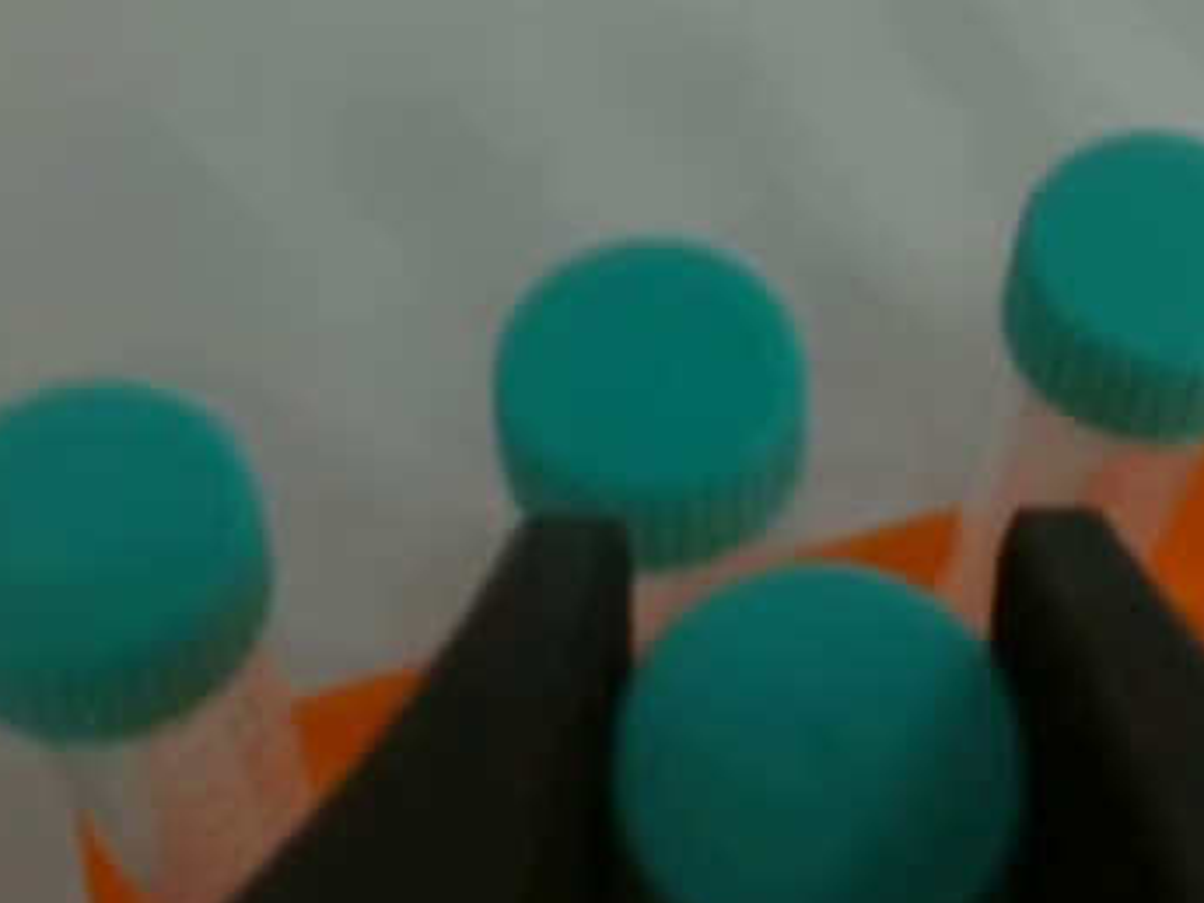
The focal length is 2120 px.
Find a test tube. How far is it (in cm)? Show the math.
Position in the image: (817, 778)
Opposite edges: (614, 770), (1023, 770)
Size in pixels = 1023 − 614 = 409 px
Actual size ≈ 2.0 cm
Depth = focal length × actual size / size in pixels = 2120 × 2.0 / 409 = 10.4 cm
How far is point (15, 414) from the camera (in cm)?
13.3
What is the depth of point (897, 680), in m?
0.106
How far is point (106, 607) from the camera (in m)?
0.126
